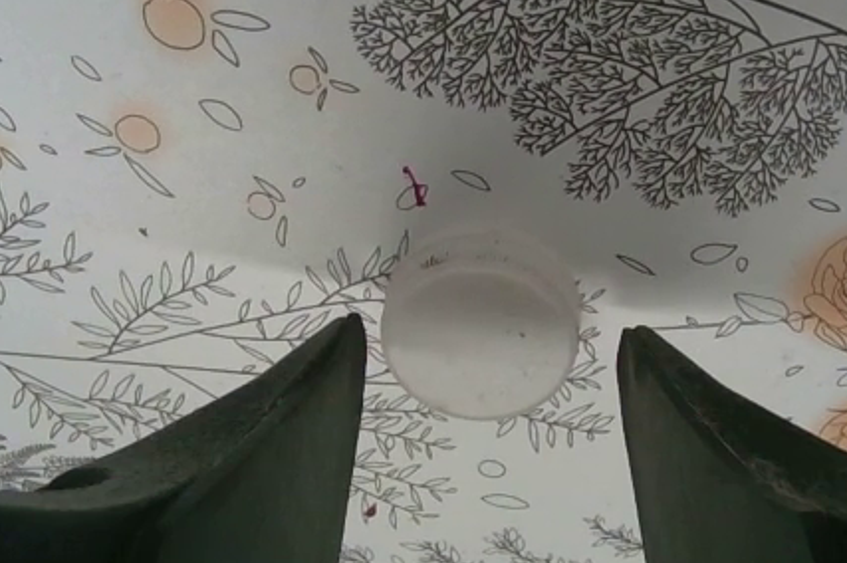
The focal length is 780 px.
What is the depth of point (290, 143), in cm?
14.8
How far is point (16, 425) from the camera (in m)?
0.189
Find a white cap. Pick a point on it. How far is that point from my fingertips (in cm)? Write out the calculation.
Where the fingertips would meet: pixel (490, 339), depth ~ 14.9 cm
White cap: pixel (481, 324), depth ~ 15.0 cm
Ahead = object depth - fingertip depth = 15.0 - 14.9 = 0.1 cm
Right of the fingertips ~ -0.2 cm
Down from the fingertips ~ -0.3 cm
Straight-line distance = sqrt(ahead**2 + right**2 + down**2) = sqrt(0.1**2 + (-0.2)**2 + (-0.3)**2) = 0.4 cm
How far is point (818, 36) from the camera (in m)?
0.132
